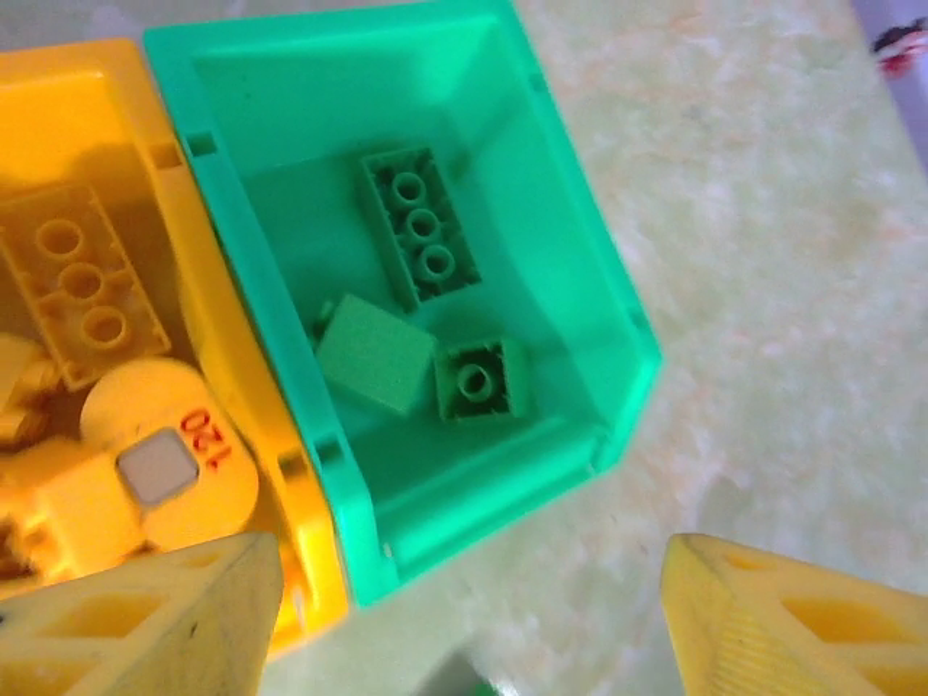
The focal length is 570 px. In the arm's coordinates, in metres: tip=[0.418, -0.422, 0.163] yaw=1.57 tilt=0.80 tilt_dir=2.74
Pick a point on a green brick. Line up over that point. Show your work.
Green brick: pixel (371, 354)
Going straight down, the gripper lands at: (382, 503)
Error right in the image ≈ 0.004 m
Error up in the image ≈ 0.049 m
Image right, in the arm's axes = (cos(yaw), sin(yaw)) = (cos(1.57), sin(1.57)) = (0.001, 1.000)
Image up, in the arm's axes = (-sin(yaw), cos(yaw)) = (-1.000, 0.001)
Move = error right × image right + error up × image up = 0.004 × (0.001, 1.000) + 0.049 × (-1.000, 0.001) = (-0.049, 0.004) m
Goal = tip + move = (0.418, -0.422) + (-0.049, 0.004) = (0.369, -0.418) m
Length of the move = √((-0.049)² + 0.004²) = 0.049 m
Lined up already (within 0.02 m)? 0.049 ≥ 0.02, so no
